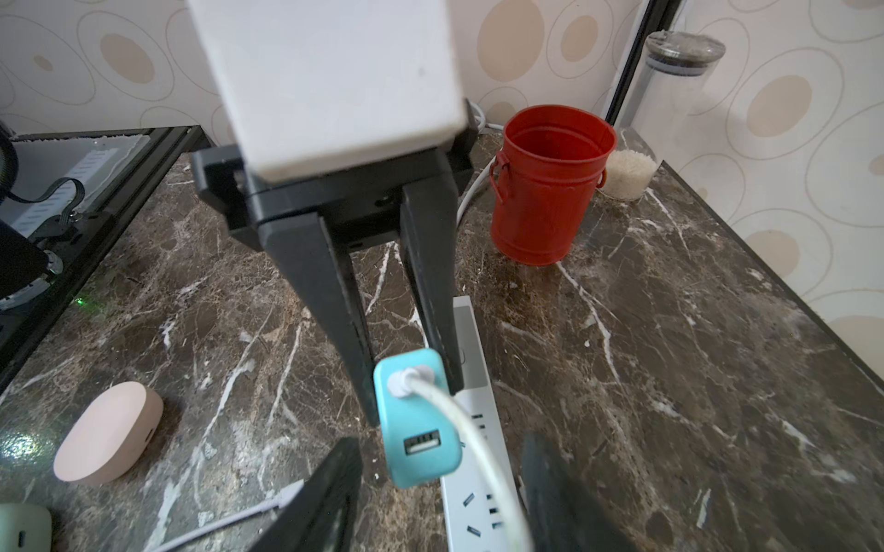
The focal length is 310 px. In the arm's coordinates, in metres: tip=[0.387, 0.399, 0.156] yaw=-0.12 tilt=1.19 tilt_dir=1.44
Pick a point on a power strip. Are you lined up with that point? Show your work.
Power strip: at (474, 524)
Where the gripper would land if it went straight down: (441, 459)
Error right in the image ≈ 0.021 m
Error up in the image ≈ -0.008 m
Image right, in the arm's axes = (cos(yaw), sin(yaw)) = (cos(-0.12), sin(-0.12)) = (0.993, -0.120)
Image up, in the arm's axes = (-sin(yaw), cos(yaw)) = (0.120, 0.993)
Move = error right · image right + error up · image up = 0.021 · (0.993, -0.120) + (-0.008) · (0.120, 0.993) = (0.020, -0.010) m
Goal = tip + move = (0.387, 0.399) + (0.020, -0.010) = (0.407, 0.389) m
Distance to move = √(0.020² + (-0.010)²) = 0.022 m
Lined up (within 0.02 m)? 0.022 ≥ 0.02, so no
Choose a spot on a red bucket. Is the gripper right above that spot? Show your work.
Red bucket: at (560, 142)
Where the gripper would land if it went straight down: (441, 459)
Error right in the image ≈ 0.119 m
Error up in the image ≈ 0.277 m
Image right, in the arm's axes = (cos(yaw), sin(yaw)) = (cos(-0.12), sin(-0.12)) = (0.993, -0.120)
Image up, in the arm's axes = (-sin(yaw), cos(yaw)) = (0.120, 0.993)
Move = error right · image right + error up · image up = 0.119 · (0.993, -0.120) + 0.277 · (0.120, 0.993) = (0.151, 0.261) m
Goal = tip + move = (0.387, 0.399) + (0.151, 0.261) = (0.538, 0.660) m
Distance to move = √(0.151² + 0.261²) = 0.302 m
Lined up (within 0.02 m)? 0.302 ≥ 0.02, so no
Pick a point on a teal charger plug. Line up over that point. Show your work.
Teal charger plug: at (421, 439)
Where the gripper would land if it went straight down: (441, 459)
Error right in the image ≈ -0.007 m
Error up in the image ≈ 0.005 m
Image right, in the arm's axes = (cos(yaw), sin(yaw)) = (cos(-0.12), sin(-0.12)) = (0.993, -0.120)
Image up, in the arm's axes = (-sin(yaw), cos(yaw)) = (0.120, 0.993)
Move = error right · image right + error up · image up = -0.007 · (0.993, -0.120) + 0.005 · (0.120, 0.993) = (-0.006, 0.006) m
Goal = tip + move = (0.387, 0.399) + (-0.006, 0.006) = (0.381, 0.405) m
Distance to move = √((-0.006)² + 0.006²) = 0.008 m
Lined up before moving (within 0.02 m)? 0.008 < 0.02, so yes
